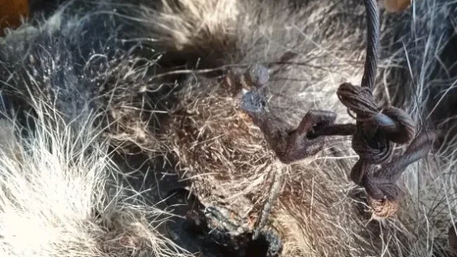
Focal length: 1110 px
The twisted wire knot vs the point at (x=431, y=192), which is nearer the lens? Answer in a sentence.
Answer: Out of the twisted wire knot and the point at (x=431, y=192), closest to the camera is the twisted wire knot.
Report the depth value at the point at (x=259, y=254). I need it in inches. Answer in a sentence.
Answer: Along the camera's viewing axis, the point at (x=259, y=254) is 16.5 inches out.
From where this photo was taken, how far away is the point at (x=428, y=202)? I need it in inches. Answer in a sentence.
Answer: From the viewpoint of this photo, the point at (x=428, y=202) is 16.2 inches away.
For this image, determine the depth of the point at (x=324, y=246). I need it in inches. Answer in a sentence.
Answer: The estimated depth of the point at (x=324, y=246) from the camera is 16.1 inches.
